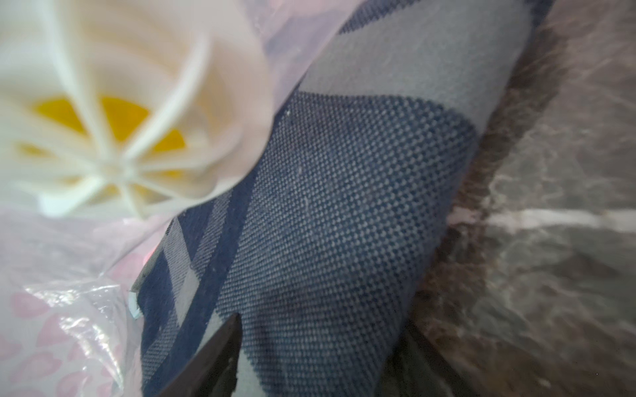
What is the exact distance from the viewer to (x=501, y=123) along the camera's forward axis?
0.290ft

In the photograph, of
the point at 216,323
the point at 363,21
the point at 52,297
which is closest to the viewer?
the point at 363,21

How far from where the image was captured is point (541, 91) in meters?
0.081

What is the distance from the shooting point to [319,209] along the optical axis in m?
0.082

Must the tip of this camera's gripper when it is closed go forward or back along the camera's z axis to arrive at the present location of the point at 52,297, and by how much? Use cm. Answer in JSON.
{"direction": "forward", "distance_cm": 33.2}

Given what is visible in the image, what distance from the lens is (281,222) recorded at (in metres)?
0.092

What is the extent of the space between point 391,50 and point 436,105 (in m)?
0.028

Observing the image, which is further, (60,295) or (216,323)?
(60,295)

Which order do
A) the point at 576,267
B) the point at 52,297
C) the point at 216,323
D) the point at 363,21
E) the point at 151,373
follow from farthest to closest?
the point at 52,297 → the point at 151,373 → the point at 216,323 → the point at 363,21 → the point at 576,267

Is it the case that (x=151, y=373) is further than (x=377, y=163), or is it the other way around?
(x=151, y=373)

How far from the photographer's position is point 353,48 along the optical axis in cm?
8.7

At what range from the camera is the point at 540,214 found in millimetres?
74

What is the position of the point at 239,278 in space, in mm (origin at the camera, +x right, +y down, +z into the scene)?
(-36, 35, 106)

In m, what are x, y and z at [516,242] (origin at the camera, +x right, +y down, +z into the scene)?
(0.070, 0.014, 0.077)

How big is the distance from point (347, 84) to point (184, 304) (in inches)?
6.04

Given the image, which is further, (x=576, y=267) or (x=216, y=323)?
(x=216, y=323)

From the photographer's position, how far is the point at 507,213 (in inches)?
3.16

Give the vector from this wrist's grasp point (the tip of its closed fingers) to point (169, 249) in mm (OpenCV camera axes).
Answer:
(-129, -9, 100)

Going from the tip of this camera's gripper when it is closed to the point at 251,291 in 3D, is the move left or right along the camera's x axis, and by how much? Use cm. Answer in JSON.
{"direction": "left", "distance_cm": 2.9}

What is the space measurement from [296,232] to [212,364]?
0.153 ft

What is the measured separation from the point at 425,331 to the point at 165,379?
15.3 cm

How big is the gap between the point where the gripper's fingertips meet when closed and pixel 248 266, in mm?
39

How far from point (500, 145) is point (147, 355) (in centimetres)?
24.1

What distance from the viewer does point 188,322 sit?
13.4 centimetres

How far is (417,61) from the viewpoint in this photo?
70mm

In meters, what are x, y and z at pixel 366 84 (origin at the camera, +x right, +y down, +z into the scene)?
(0.018, -0.038, 0.079)

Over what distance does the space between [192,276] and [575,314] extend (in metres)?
0.175
